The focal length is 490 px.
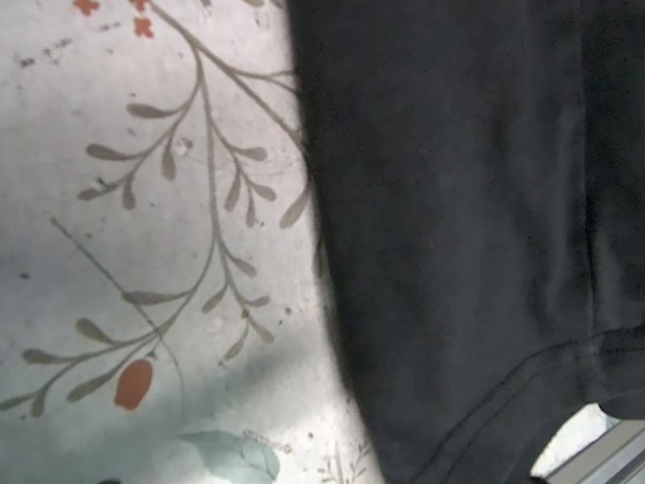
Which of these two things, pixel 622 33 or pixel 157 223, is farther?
pixel 622 33

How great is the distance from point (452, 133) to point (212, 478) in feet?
0.324

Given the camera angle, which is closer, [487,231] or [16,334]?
[16,334]

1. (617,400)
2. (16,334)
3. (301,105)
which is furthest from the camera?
(617,400)

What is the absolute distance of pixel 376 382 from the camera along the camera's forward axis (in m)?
0.134

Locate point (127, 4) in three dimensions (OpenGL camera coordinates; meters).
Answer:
(-0.039, 0.044, -0.096)

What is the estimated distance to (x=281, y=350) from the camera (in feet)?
0.418

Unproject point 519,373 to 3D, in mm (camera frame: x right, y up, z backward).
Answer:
(59, -37, -150)

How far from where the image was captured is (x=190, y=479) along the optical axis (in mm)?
121

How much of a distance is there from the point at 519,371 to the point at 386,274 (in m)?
0.057

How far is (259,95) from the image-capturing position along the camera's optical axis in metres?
0.113

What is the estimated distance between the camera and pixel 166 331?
4.39 inches

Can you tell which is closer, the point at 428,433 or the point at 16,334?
the point at 16,334

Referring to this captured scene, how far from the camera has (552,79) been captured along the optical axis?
0.128 meters

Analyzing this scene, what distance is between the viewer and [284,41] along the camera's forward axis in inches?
4.48

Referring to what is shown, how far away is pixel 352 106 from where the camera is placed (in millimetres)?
112

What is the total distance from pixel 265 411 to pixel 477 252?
6.7 cm

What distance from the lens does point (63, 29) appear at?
91mm

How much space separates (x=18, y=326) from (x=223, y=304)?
42 millimetres

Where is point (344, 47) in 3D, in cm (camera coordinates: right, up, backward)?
(0.5, 4.0, -10.8)

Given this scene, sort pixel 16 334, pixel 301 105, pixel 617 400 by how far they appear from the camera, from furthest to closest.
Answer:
1. pixel 617 400
2. pixel 301 105
3. pixel 16 334

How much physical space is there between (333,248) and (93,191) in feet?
0.187
